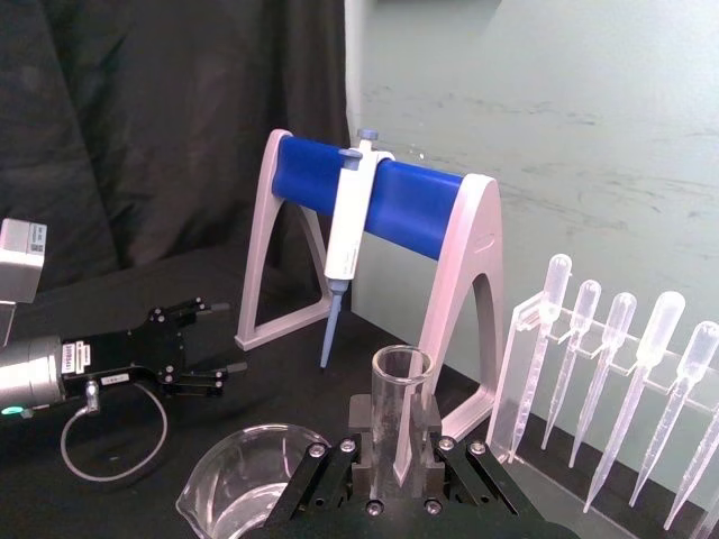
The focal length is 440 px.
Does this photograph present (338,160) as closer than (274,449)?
No

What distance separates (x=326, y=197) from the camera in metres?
0.459

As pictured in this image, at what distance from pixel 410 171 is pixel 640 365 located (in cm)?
22.4

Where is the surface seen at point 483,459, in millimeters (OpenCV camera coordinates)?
(39, 59, 136)

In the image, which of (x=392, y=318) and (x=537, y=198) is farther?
(x=392, y=318)

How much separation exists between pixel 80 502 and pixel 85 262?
1.562ft

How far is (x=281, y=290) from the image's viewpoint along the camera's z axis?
0.728 meters

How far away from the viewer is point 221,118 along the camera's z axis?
798mm

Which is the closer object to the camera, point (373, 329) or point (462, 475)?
point (462, 475)

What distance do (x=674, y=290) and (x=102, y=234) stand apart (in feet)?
2.928

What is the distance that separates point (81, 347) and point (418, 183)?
32.4 cm

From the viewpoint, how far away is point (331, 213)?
45.8 centimetres

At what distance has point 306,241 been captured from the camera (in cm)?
101.7

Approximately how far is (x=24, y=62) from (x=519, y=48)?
697mm

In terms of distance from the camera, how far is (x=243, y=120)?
2.704 feet

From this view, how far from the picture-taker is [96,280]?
2.442 feet

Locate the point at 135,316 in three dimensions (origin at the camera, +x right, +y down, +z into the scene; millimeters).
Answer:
(-331, 68, 653)

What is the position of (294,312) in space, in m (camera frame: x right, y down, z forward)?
(-0.094, 0.063, 0.652)

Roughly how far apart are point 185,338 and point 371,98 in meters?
0.591

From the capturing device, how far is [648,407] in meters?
0.695

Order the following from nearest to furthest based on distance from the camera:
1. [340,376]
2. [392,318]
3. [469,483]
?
1. [469,483]
2. [340,376]
3. [392,318]

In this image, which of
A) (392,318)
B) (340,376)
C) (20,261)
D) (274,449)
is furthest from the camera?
(392,318)

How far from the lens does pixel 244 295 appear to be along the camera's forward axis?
0.574m
